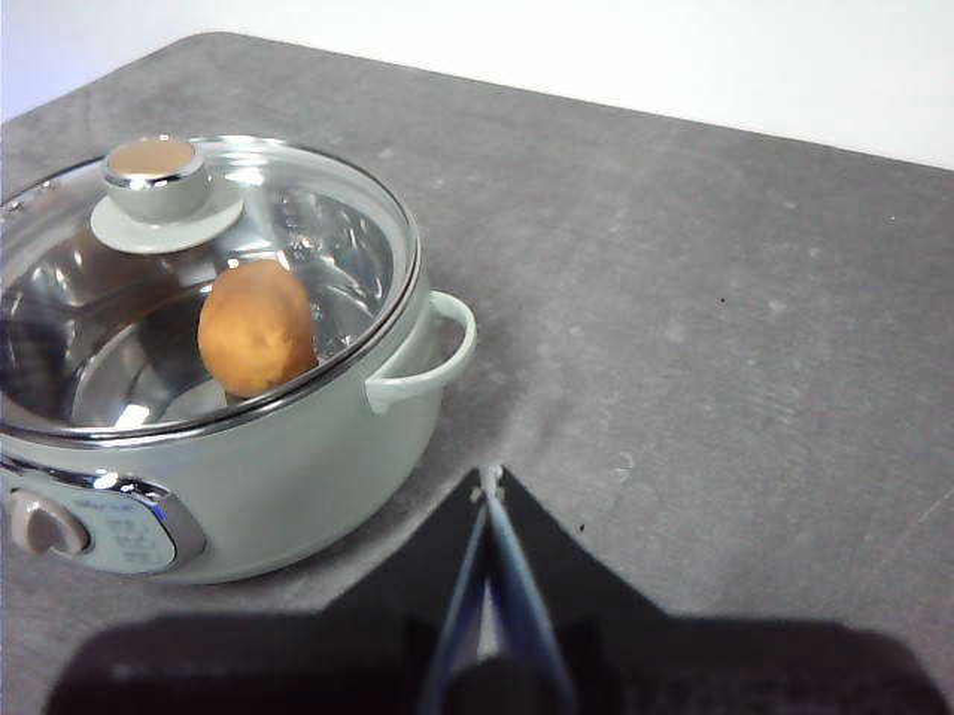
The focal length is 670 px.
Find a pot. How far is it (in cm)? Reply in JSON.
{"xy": [146, 472], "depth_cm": 27.8}
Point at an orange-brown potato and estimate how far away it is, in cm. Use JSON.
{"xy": [257, 326], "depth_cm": 36.6}
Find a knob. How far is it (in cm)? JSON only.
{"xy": [40, 522], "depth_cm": 29.2}
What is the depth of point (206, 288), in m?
0.43
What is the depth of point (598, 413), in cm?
45.1
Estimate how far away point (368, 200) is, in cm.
39.9
